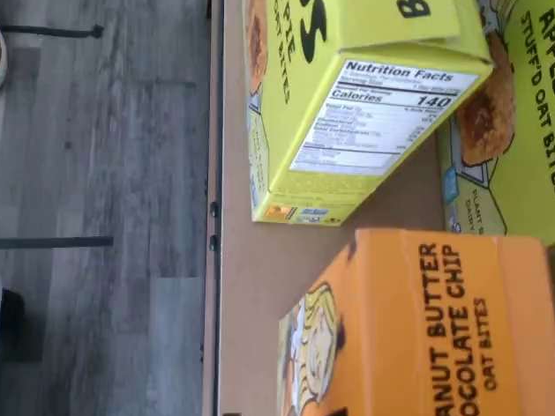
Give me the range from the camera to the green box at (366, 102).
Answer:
17.2 cm
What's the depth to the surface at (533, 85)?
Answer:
22.9 cm
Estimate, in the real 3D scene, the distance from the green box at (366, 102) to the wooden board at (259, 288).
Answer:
13.2 cm
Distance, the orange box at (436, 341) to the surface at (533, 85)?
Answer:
15.4 cm
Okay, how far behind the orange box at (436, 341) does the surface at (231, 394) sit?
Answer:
13.2 cm
